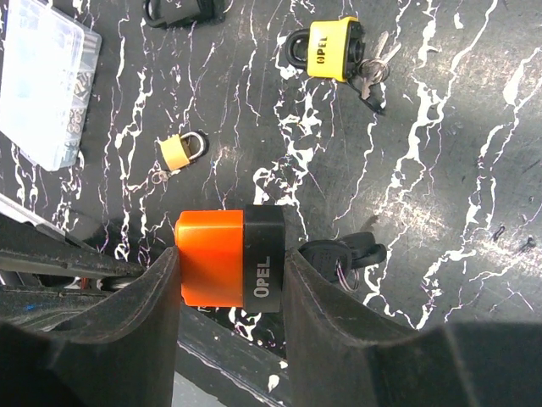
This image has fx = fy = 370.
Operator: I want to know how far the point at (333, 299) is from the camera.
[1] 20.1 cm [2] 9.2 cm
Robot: 2
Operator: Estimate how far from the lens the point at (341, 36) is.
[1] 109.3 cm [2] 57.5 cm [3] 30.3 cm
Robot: 3
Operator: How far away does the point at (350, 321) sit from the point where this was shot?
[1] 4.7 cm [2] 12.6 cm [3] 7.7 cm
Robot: 3
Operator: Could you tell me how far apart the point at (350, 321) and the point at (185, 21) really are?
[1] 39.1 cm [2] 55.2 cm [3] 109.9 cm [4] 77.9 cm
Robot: 1
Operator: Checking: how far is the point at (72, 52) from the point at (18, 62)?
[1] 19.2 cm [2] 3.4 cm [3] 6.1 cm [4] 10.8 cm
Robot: 4
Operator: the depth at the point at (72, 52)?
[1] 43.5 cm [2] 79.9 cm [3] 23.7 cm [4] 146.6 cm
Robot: 1
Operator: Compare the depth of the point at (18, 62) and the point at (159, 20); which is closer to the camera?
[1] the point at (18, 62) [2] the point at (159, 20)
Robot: 2
